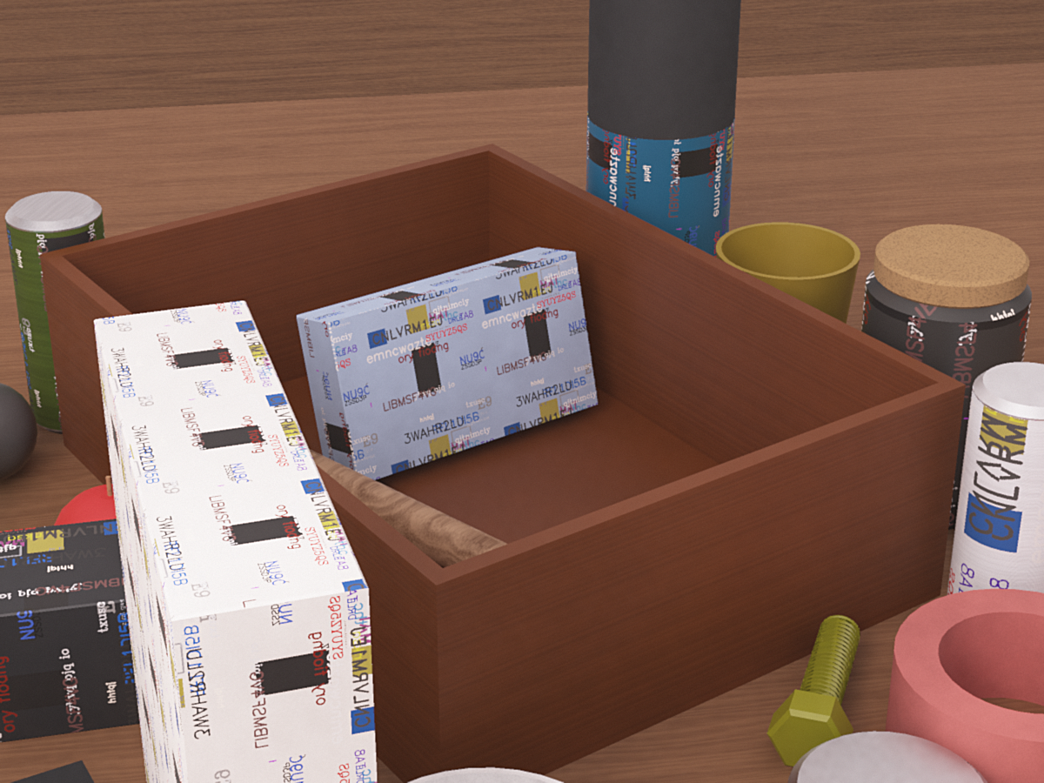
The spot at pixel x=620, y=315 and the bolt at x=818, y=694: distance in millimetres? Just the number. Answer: 338
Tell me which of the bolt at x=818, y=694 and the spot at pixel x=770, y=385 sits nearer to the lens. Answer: bolt at x=818, y=694
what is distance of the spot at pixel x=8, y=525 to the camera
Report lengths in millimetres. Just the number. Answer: 1035
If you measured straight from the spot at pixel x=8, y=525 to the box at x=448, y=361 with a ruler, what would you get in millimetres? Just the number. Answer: 253
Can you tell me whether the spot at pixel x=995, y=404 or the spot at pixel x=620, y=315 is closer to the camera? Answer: spot at pixel x=995, y=404
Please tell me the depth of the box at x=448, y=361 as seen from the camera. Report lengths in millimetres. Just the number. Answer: 1067
